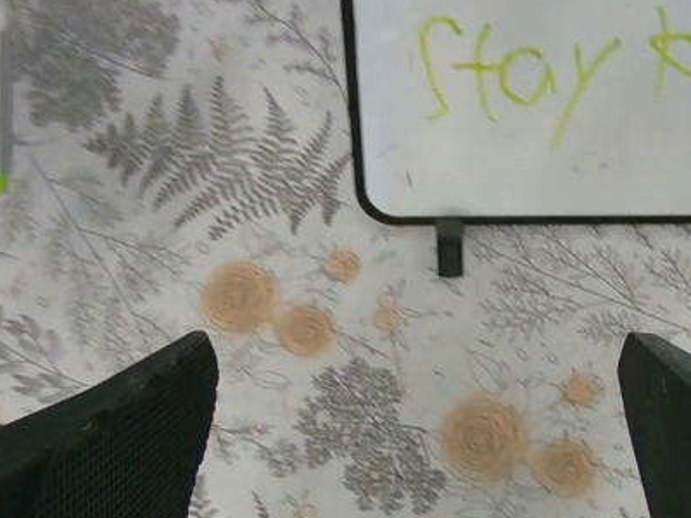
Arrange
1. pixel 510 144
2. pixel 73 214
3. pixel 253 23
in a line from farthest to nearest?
pixel 253 23 → pixel 73 214 → pixel 510 144

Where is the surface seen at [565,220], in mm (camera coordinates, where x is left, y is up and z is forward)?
(-110, 19, 363)

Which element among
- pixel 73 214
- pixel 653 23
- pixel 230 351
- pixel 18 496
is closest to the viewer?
pixel 18 496

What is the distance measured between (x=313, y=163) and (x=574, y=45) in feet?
0.54

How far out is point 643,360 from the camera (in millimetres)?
135

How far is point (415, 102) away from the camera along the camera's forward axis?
33.8 cm

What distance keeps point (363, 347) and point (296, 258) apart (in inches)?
2.46

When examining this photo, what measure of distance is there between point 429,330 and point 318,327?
0.06 meters

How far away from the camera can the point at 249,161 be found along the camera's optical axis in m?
0.43

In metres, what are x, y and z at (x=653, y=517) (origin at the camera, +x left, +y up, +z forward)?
(-0.055, -0.046, 0.127)

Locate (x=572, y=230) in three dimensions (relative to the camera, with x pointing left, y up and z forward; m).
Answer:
(-0.122, 0.015, 0.390)

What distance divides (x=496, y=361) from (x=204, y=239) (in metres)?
0.17

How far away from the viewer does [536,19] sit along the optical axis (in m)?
0.31

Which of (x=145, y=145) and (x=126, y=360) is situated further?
(x=145, y=145)

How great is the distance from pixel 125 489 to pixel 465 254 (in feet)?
0.99

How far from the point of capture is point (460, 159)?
1.154ft

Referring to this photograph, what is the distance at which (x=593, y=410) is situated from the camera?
35.6 centimetres

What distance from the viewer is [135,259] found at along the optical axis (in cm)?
42.0

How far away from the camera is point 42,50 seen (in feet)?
1.57

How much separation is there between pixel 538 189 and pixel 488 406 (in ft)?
0.36

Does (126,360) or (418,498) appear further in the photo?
(126,360)

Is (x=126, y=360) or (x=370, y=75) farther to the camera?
(x=126, y=360)

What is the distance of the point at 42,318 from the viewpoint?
41.5cm
